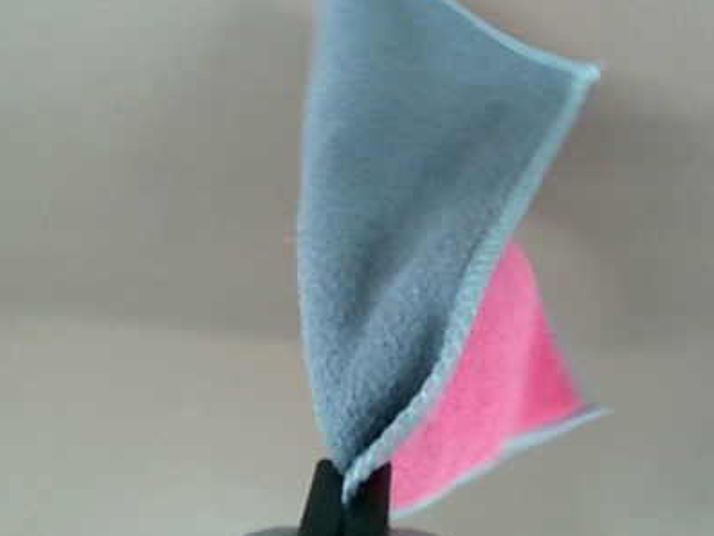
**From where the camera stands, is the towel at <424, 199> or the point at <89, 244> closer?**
The towel at <424, 199>.

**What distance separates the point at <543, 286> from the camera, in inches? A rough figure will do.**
17 inches.

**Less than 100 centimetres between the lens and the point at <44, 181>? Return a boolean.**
True

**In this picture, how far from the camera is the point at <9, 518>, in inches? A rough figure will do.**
21 inches.

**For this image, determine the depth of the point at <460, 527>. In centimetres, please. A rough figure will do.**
51 centimetres.

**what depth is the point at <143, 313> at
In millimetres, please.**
462 millimetres.

